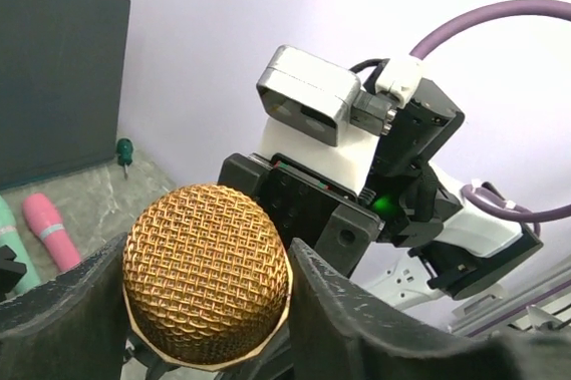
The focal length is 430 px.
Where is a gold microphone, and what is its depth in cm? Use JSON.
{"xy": [206, 267], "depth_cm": 11.7}
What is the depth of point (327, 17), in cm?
74.6
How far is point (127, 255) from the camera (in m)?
0.122
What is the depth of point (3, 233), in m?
0.575
